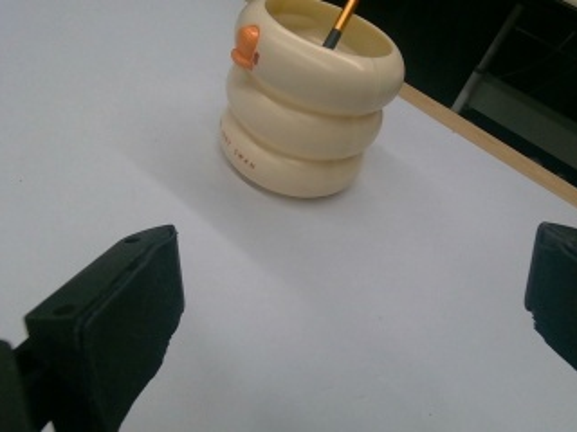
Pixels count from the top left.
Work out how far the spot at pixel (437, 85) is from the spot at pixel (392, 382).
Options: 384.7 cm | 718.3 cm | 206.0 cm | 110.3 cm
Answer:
206.0 cm
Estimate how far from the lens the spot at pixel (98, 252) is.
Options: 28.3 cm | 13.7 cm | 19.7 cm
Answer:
19.7 cm
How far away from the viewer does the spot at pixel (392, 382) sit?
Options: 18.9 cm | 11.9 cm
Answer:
18.9 cm
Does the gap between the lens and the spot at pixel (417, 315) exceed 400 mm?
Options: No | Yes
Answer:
No
